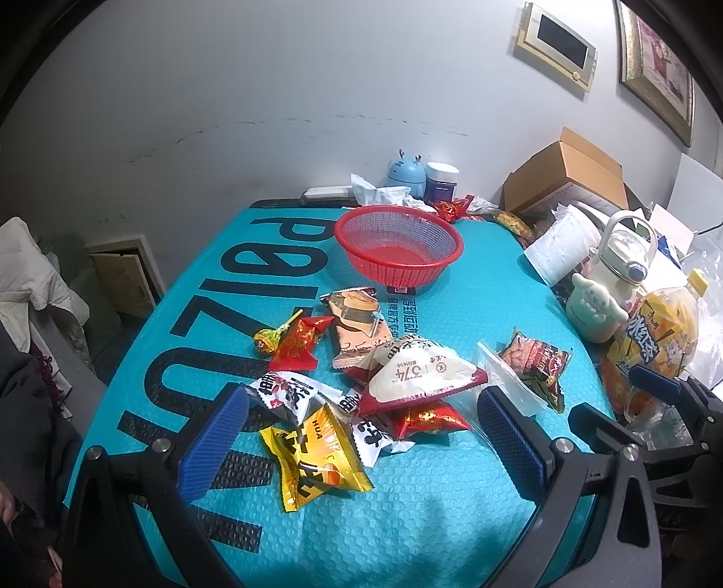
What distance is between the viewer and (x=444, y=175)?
1.721 ft

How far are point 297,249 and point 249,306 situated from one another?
0.463 ft

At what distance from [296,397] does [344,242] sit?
0.199 metres

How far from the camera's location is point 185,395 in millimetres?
228

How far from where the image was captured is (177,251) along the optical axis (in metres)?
0.727

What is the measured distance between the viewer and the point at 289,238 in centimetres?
45.3

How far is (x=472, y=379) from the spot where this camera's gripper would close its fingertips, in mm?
110

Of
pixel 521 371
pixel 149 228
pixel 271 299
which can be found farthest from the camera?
pixel 149 228

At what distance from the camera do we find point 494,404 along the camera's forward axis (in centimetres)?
9.3

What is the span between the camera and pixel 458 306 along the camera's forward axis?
0.344m

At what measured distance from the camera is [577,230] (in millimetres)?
319

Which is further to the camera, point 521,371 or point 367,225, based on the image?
point 367,225

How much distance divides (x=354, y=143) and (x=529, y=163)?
38.8 cm

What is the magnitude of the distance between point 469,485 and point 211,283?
39.2 centimetres

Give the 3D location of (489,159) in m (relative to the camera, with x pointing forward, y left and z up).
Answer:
(0.545, -0.311, 0.350)

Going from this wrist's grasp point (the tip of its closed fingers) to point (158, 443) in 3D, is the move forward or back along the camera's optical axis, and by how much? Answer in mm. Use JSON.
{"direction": "back", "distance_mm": 70}

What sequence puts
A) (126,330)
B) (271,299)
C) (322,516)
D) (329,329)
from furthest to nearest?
(126,330), (271,299), (329,329), (322,516)

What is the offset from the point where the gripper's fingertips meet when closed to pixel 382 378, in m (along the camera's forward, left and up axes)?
(0.065, -0.017, -0.018)

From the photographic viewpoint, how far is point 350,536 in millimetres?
153

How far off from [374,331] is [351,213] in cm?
20.4

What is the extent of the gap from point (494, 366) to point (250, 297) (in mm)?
296

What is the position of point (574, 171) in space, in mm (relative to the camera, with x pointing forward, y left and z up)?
(353, -399, 249)

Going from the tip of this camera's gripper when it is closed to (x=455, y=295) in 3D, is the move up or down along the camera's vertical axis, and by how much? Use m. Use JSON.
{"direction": "up", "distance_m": 0.049}

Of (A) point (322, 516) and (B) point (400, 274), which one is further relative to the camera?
(B) point (400, 274)

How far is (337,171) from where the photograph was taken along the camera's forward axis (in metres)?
0.588

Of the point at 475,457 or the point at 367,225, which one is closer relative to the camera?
the point at 475,457

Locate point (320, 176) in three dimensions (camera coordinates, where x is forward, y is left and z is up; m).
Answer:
(0.595, 0.091, 0.302)
